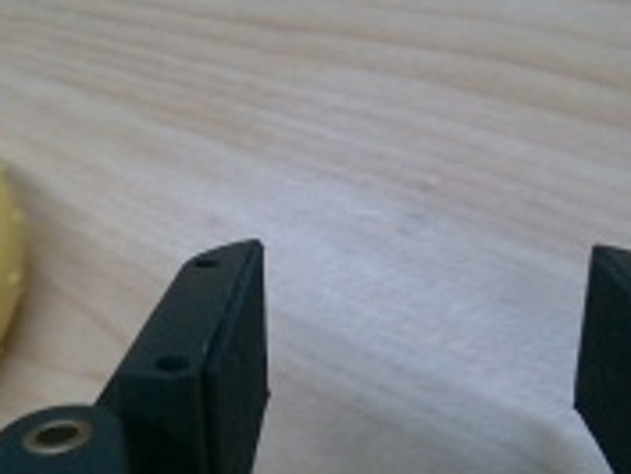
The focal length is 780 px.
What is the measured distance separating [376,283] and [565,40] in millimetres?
69

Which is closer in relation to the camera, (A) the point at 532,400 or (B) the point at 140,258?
(A) the point at 532,400

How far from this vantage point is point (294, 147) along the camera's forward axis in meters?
0.15

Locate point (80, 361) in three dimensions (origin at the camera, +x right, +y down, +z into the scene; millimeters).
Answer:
(-41, 22, 136)

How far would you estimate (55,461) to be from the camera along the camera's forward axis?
0.206ft

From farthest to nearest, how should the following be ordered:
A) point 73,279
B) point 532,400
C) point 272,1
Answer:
point 272,1 > point 73,279 > point 532,400

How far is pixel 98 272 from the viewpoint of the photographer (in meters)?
0.15

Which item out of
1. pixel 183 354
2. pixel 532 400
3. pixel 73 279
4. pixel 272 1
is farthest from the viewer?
pixel 272 1

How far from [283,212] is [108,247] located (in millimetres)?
33

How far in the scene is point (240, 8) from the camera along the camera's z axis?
179 mm

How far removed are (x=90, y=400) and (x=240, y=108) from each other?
6.6 centimetres

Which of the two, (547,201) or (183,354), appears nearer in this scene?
(183,354)

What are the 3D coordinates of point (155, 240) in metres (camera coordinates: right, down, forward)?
(-0.030, 0.001, 0.148)

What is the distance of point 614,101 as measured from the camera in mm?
151

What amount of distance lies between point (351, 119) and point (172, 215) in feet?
0.13

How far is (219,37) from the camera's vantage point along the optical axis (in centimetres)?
17.5

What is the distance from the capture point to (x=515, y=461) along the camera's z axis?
0.383ft

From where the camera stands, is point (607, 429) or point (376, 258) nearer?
point (607, 429)

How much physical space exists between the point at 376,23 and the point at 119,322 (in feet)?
0.28

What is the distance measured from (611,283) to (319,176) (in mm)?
73

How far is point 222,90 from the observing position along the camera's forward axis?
0.545 feet

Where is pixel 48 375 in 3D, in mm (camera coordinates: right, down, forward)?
(-46, 24, 135)

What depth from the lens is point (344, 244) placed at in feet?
0.47
